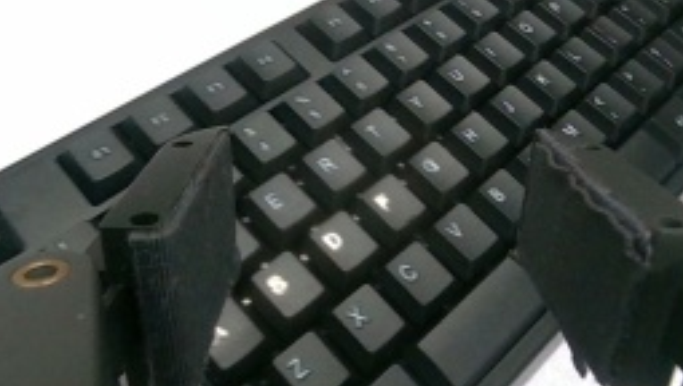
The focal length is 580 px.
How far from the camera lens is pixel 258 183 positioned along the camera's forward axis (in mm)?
160

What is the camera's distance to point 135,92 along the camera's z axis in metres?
0.193

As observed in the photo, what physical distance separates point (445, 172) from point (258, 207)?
0.054 metres

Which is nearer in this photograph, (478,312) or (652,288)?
(652,288)

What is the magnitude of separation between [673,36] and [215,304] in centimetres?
20.1

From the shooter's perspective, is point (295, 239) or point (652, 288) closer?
point (652, 288)

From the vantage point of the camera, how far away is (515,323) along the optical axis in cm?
14.7

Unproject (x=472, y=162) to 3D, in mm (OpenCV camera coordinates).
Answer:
(39, -9, 173)

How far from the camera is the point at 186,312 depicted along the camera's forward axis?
3.25 inches

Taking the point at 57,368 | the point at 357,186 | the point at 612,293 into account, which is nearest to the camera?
the point at 57,368

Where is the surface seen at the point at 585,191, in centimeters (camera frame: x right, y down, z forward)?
(3.8, 0.0, 9.0)

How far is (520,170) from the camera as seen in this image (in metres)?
0.173

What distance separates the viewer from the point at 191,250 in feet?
0.279

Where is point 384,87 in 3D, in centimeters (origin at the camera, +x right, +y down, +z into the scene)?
(1.3, -3.2, 18.0)

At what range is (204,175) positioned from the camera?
9.4 centimetres

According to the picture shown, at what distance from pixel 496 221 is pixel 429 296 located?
0.109 ft

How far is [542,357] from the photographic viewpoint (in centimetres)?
16.1

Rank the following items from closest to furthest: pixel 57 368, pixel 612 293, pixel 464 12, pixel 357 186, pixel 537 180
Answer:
pixel 57 368
pixel 612 293
pixel 537 180
pixel 357 186
pixel 464 12

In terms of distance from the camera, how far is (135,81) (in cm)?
19.5

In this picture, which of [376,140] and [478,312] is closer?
[478,312]

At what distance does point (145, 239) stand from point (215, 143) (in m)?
0.033

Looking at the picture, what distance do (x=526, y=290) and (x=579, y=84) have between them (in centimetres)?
8.3

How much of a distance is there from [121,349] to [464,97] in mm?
136
